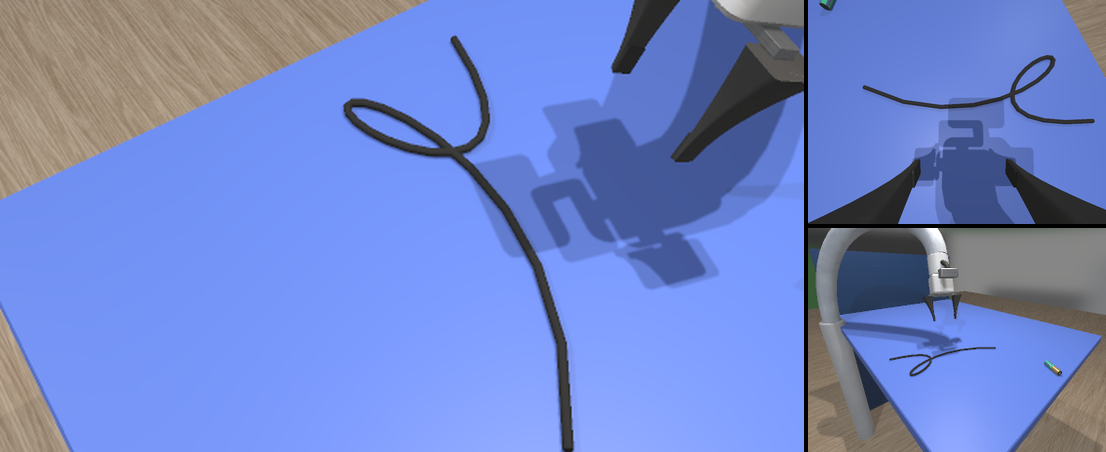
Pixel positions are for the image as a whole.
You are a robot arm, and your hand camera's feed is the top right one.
Input: Give me the depth of the spot at pixel (914, 203). Use cm.
Output: 19.3
Input: quick q: the spot at pixel (1052, 176) under 8 cm from the cam?
Output: No.
Input: Has the spot at pixel (1025, 2) got more than 10 cm of space between it and the camera?
Output: Yes.
Input: Looking at this photo, what's the depth of the spot at pixel (965, 60)? Use cm.
Output: 23.0
Input: Please tell me the depth of the spot at pixel (938, 219) as seen from the camera. Use cm.
Output: 18.9
Input: how far the spot at pixel (938, 219) from the spot at pixel (1025, 146)
Use cm.
Output: 14.7
Input: If I'm looking through this camera, how far away is the spot at pixel (1025, 146)? Use cm.
Output: 20.6
Input: Estimate how far from the lens the spot at pixel (841, 67) is. Use cm.
Output: 22.8
